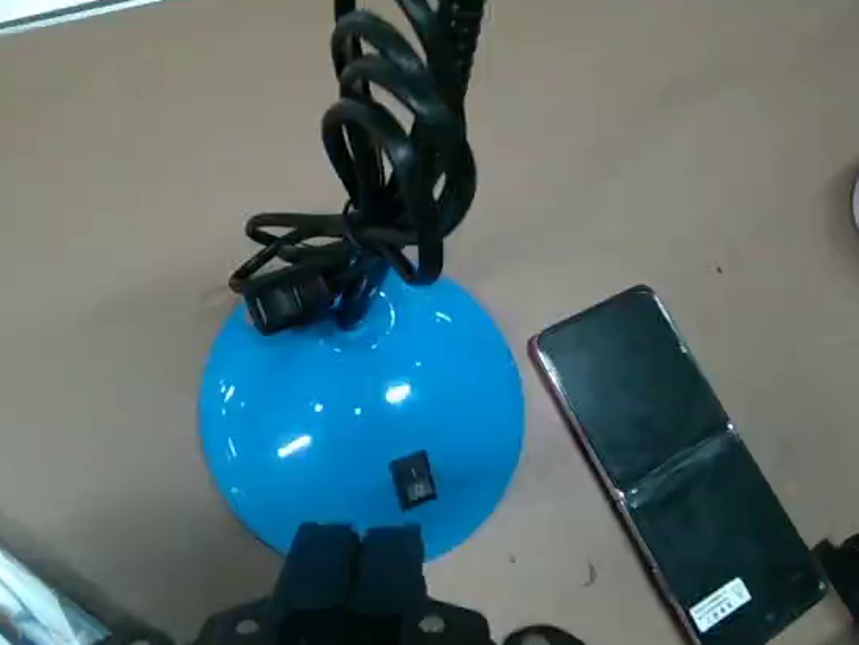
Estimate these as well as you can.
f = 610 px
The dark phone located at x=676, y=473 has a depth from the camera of 28 centimeters.
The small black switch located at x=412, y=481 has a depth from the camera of 23 centimeters.
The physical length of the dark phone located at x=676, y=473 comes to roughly 17 centimeters.
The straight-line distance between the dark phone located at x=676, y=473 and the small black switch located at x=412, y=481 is 14 centimeters.
